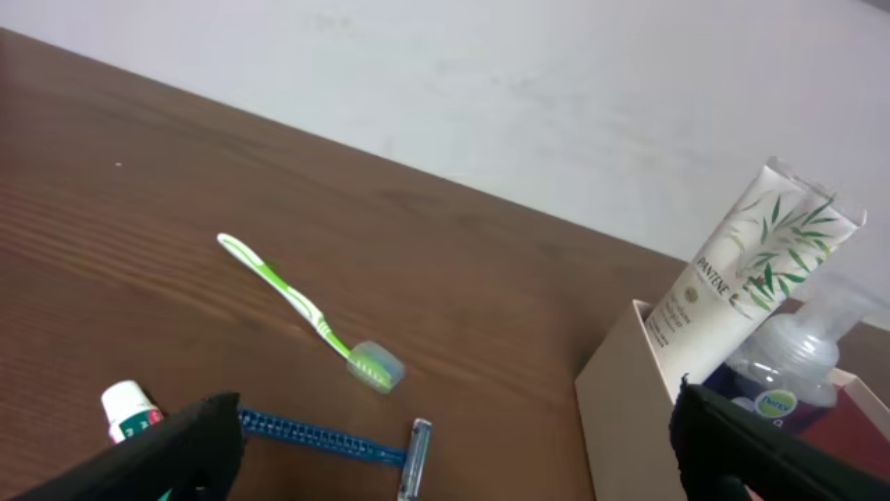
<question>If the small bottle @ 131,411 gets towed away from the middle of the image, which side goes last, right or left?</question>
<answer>right</answer>
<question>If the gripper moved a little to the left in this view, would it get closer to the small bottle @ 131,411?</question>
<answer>yes</answer>
